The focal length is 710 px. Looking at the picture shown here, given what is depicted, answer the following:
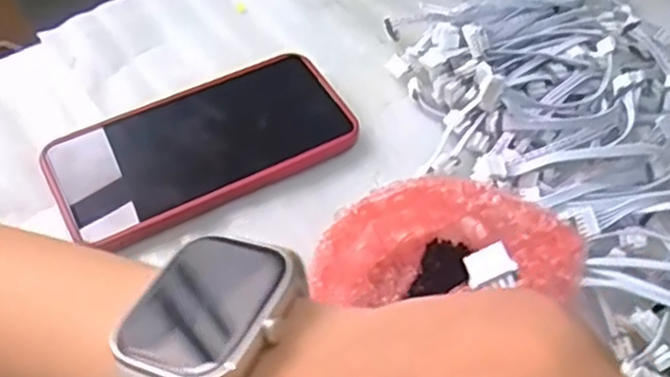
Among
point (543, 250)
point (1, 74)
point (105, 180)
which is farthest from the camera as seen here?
point (1, 74)

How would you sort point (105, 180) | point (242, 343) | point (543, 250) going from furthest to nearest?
point (105, 180)
point (543, 250)
point (242, 343)

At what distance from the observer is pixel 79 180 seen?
380 millimetres

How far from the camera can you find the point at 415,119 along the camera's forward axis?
427mm

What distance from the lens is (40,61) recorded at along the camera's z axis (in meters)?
0.44

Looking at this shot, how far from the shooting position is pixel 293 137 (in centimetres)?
39.2

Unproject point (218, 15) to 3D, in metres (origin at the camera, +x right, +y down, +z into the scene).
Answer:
(-0.079, -0.117, 0.477)

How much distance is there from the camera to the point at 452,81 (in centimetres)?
41.0

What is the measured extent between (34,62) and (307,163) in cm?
18.7

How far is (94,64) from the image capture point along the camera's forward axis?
17.17 inches

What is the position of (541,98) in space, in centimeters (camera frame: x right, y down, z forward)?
(11.8, -5.1, 40.3)

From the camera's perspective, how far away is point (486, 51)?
0.41 metres

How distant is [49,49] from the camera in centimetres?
44.5

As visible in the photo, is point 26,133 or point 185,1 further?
point 185,1

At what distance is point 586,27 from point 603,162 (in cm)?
10.1

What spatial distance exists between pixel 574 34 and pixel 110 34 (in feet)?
0.95

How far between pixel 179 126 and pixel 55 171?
7.1 cm

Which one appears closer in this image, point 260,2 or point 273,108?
point 273,108

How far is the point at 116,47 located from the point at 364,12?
162 millimetres

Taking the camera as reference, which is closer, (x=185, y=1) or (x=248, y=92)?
(x=248, y=92)

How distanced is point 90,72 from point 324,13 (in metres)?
0.16

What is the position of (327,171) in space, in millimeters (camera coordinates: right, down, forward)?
(-4, -9, 399)

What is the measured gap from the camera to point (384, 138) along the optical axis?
1.366 feet
